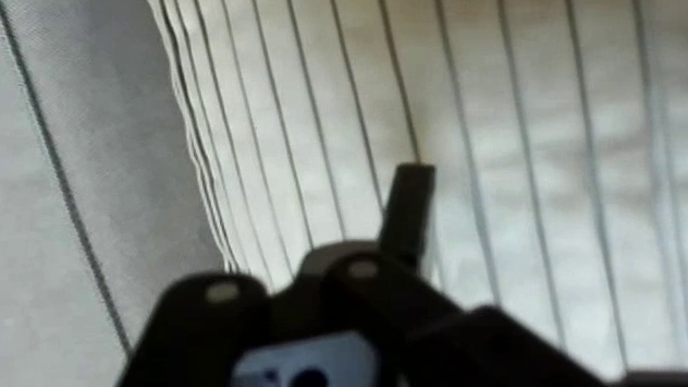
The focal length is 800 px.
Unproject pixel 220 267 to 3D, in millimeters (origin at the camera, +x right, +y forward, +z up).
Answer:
(-62, 436, -37)

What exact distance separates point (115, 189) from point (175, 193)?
1.09 inches

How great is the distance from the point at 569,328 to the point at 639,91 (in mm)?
56

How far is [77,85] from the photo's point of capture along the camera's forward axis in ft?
1.316

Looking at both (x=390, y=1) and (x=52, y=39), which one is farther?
(x=52, y=39)

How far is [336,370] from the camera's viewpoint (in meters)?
0.119

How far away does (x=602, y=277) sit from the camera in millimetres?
168

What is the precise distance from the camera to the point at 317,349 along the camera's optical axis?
0.381 feet

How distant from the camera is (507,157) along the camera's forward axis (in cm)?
16.8

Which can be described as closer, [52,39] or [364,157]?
[364,157]

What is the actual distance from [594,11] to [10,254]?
38.6cm

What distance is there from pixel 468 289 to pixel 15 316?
36.3 cm

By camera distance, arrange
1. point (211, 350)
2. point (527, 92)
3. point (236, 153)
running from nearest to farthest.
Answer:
point (211, 350), point (527, 92), point (236, 153)

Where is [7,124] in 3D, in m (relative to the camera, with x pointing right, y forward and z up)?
(-0.159, 0.418, 0.034)

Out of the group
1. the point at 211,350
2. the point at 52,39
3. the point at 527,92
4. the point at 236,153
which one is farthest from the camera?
the point at 52,39

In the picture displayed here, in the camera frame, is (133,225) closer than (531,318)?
No

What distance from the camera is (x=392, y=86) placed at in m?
0.179

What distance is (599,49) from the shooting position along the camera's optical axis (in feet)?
0.497

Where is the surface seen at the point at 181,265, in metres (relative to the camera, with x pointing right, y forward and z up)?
(-0.079, 0.426, -0.035)

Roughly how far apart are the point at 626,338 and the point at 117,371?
32.6 centimetres

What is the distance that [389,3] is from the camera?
0.172m

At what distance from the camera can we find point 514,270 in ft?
0.577

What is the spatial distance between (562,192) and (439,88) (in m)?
0.035
